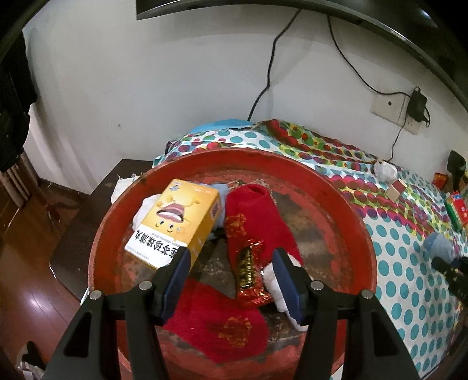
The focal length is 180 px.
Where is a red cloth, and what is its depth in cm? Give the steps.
Location: (252, 215)
Edges: (225, 231), (284, 223)
Span in the image = √((284 − 225)² + (231 − 223)²) = 60 px
Real span ≈ 6.1 cm
Distance = focal length × real span / span in the image = 180 × 6.1 / 60 = 18.3 cm
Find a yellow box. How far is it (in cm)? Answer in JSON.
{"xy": [181, 219], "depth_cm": 14.1}
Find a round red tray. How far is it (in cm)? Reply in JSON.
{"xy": [333, 242], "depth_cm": 20.3}
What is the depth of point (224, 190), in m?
0.216
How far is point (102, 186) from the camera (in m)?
0.497
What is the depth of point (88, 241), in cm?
35.5
